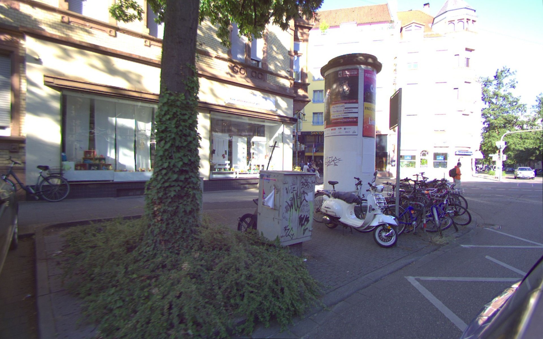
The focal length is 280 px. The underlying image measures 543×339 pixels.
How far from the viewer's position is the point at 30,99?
7679 millimetres

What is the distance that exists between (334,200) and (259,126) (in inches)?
403

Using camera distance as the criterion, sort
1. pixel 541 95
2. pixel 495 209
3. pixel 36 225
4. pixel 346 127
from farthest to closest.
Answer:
pixel 541 95 → pixel 495 209 → pixel 346 127 → pixel 36 225

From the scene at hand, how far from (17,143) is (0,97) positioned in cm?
125

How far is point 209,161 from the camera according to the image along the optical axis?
1177cm

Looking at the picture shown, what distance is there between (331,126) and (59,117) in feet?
25.4

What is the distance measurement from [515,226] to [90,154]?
39.6 ft

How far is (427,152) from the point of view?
111ft

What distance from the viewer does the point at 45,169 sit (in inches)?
304

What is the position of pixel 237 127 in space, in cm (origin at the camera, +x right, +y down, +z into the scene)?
(-193, -240, 1788)

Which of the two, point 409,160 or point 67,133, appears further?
point 409,160

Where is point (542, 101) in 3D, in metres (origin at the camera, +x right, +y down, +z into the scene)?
(71.88, -16.37, 73.62)

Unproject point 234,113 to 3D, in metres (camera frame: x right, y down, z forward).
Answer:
(-1.45, -2.17, 12.07)

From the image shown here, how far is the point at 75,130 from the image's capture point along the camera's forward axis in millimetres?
8808

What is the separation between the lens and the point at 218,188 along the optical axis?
457 inches

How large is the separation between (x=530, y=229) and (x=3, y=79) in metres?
14.0

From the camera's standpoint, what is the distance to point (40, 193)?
752 centimetres

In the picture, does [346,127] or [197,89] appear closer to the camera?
[197,89]

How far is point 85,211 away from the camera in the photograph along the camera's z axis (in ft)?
21.6

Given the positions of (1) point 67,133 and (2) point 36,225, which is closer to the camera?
(2) point 36,225

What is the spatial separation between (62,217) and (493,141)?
225ft

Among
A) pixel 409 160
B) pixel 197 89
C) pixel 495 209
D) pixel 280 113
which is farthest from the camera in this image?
pixel 409 160

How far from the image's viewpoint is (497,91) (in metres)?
54.3
